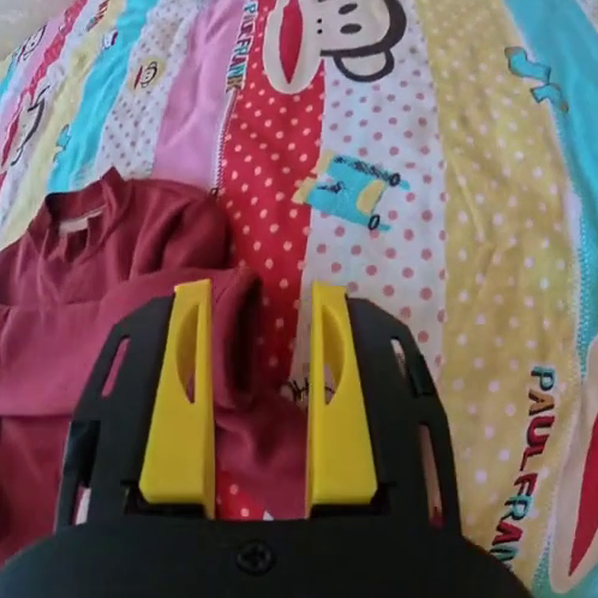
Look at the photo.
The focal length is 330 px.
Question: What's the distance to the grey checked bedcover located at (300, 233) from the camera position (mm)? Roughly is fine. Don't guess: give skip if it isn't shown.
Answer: skip

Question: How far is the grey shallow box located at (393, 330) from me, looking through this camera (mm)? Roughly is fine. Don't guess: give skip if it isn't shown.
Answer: skip

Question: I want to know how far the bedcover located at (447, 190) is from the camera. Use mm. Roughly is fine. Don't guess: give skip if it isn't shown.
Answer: 242 mm

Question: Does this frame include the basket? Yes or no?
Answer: no

